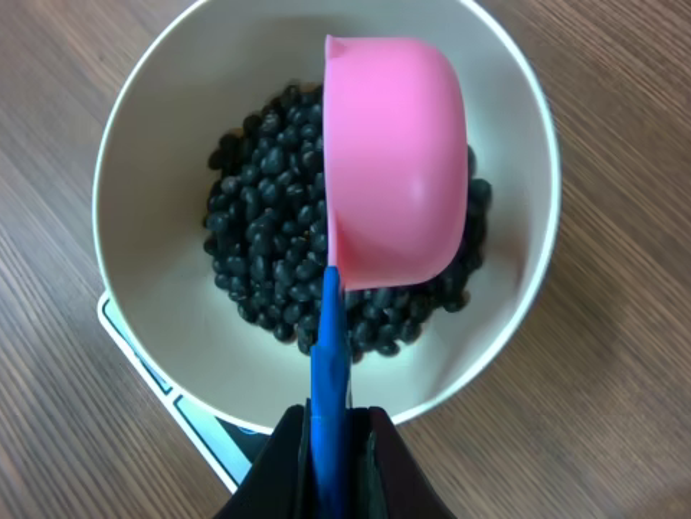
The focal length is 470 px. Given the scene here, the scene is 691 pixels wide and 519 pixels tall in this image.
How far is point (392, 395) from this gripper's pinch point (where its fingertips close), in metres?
0.075

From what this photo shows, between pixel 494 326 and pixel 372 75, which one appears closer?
pixel 372 75

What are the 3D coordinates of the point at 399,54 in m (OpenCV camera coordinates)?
(0.015, -0.057, 0.129)

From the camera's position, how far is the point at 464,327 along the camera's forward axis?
17.8 centimetres

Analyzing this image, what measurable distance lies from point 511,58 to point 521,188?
0.141 ft

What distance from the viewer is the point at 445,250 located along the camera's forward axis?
130 millimetres

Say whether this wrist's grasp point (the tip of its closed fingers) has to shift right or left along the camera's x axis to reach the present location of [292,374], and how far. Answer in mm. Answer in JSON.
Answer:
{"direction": "left", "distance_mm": 21}

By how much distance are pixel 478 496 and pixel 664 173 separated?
0.606 feet

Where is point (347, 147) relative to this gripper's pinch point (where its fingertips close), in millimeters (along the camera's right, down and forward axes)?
(2, -64, 27)

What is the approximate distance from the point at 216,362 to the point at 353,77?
124 millimetres

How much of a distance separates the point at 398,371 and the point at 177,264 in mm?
109

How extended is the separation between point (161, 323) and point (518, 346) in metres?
0.171

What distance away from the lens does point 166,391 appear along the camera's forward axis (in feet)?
0.868

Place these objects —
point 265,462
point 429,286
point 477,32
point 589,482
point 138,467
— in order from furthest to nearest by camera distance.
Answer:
1. point 138,467
2. point 589,482
3. point 429,286
4. point 477,32
5. point 265,462

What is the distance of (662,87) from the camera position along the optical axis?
0.228 meters

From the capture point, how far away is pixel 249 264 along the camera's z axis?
0.712ft

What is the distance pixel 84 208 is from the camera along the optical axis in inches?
11.98

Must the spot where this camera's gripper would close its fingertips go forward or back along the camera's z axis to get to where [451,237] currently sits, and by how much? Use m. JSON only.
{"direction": "forward", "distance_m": 0.034}

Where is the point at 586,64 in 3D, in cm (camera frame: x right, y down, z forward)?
(12.2, -9.9, 23.6)

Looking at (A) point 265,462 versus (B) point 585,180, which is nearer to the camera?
(A) point 265,462

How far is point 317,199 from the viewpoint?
0.678ft

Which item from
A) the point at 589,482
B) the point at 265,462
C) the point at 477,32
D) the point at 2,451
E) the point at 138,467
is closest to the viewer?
the point at 265,462

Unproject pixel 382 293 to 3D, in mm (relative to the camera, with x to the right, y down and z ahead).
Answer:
(16, 14, 201)

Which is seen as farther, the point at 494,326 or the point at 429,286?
the point at 429,286

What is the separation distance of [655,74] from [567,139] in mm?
50

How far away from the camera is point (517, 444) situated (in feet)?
0.773

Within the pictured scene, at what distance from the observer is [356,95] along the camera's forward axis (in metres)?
0.124
